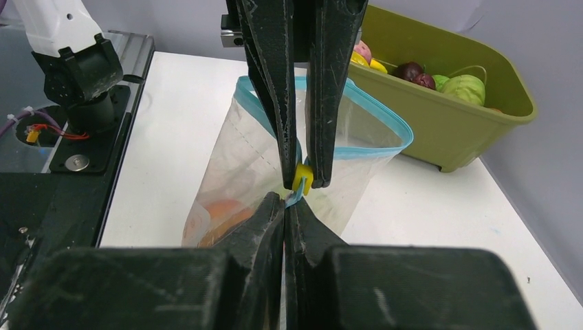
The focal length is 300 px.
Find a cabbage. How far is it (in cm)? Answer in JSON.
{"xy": [464, 86], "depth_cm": 55.9}
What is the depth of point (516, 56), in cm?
61.4
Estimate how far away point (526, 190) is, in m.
0.58
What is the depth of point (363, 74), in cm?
45.5
